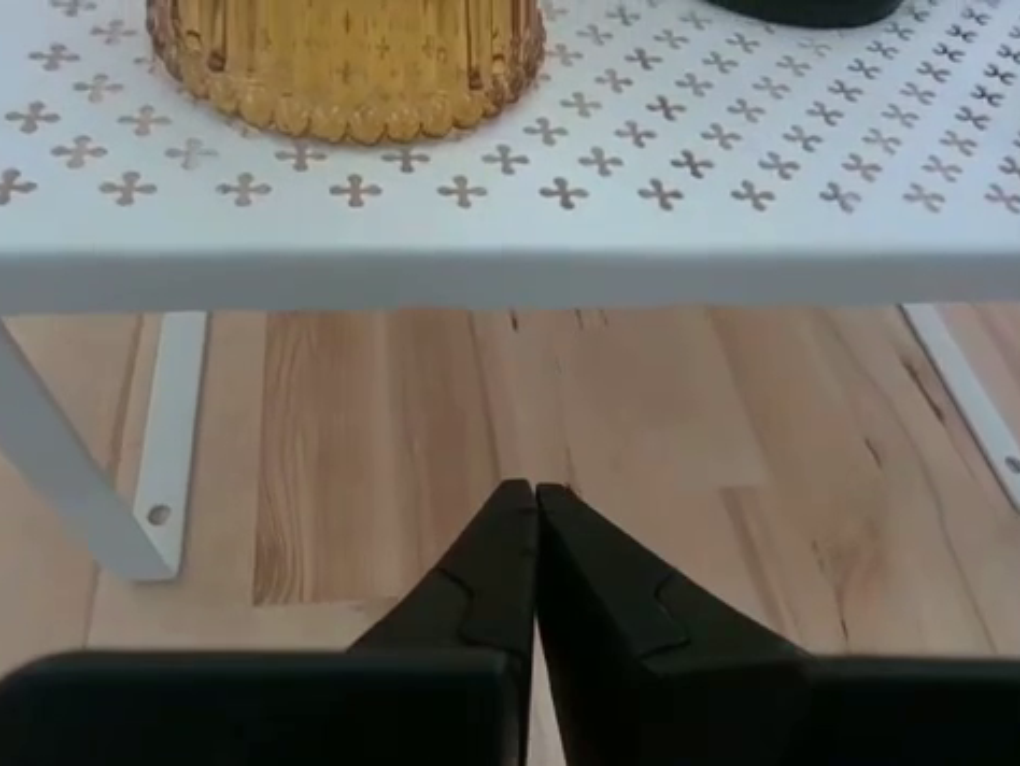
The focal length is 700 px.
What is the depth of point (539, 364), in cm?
25.7
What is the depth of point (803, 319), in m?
0.285
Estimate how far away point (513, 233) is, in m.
0.102
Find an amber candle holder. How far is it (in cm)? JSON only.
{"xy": [369, 72], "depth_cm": 10.2}
